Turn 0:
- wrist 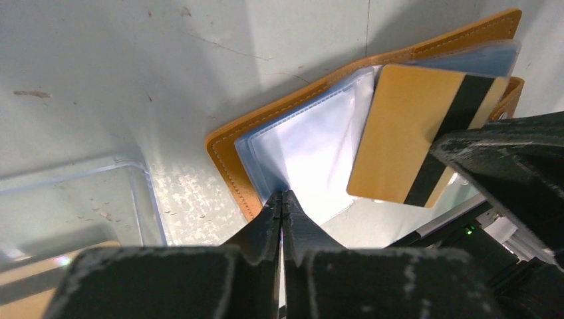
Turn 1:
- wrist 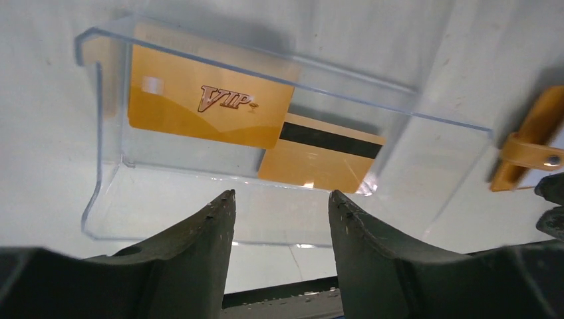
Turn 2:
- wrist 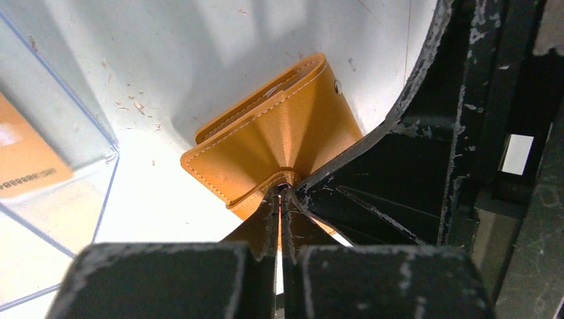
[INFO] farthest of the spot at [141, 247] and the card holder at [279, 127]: the card holder at [279, 127]
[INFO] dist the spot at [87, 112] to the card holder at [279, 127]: 0.08 m
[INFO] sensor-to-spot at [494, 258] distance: 0.07 m
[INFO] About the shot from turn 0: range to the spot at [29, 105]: 0.08 m
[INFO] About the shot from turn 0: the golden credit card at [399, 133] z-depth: 0.14 m
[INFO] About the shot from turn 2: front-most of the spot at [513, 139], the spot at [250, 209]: the spot at [513, 139]
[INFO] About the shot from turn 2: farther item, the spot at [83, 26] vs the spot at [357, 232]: the spot at [357, 232]
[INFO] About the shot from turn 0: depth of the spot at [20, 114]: 0.08 m
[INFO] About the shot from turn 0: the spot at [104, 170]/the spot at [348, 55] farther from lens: the spot at [348, 55]
